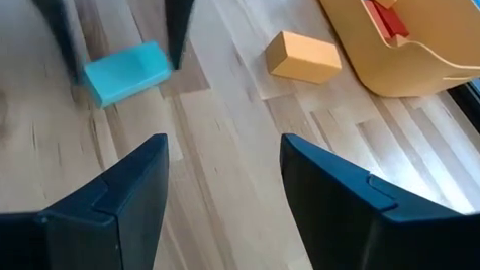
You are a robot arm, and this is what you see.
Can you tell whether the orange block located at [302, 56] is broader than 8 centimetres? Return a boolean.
False
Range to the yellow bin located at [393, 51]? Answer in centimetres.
29.8 centimetres.
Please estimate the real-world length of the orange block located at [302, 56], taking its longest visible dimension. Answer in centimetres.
6.9 centimetres.
